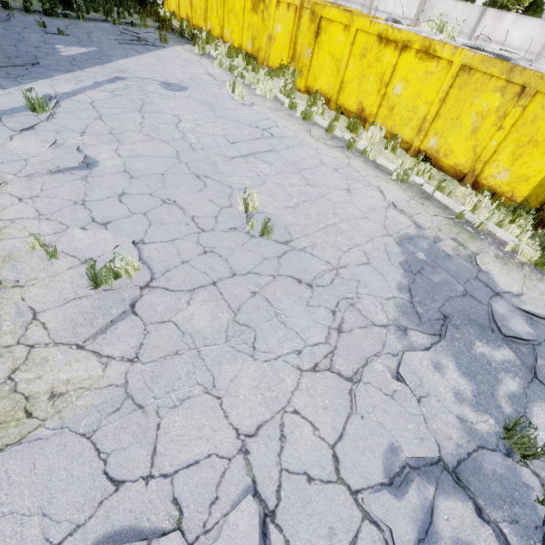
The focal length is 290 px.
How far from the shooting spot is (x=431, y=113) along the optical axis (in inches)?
309

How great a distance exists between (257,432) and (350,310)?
6.54 feet

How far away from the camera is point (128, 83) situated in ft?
28.6

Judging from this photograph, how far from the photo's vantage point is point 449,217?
639cm

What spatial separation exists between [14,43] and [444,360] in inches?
562

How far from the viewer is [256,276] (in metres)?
4.13

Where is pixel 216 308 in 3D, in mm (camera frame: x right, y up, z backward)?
(-689, -448, -3636)

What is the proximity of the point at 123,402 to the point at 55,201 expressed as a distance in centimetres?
345

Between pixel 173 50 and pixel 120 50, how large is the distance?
7.85ft

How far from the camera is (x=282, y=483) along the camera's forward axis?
8.18ft

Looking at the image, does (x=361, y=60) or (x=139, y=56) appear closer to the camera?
(x=361, y=60)

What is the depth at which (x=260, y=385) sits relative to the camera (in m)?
3.05

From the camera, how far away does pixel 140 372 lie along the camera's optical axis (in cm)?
295

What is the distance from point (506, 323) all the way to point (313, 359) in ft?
10.2

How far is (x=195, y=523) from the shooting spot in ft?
7.33

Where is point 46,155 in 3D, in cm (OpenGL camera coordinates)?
(-401, 208, -533)

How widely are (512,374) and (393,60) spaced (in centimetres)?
869

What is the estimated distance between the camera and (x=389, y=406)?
308cm

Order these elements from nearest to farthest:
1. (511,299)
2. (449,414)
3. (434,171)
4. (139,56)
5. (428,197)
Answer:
(449,414), (511,299), (428,197), (434,171), (139,56)

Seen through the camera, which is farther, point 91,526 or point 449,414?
point 449,414

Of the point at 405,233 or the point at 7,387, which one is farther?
the point at 405,233

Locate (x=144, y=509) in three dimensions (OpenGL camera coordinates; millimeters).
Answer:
(-961, -1789, -2244)

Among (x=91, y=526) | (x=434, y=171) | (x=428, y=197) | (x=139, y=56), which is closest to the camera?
(x=91, y=526)
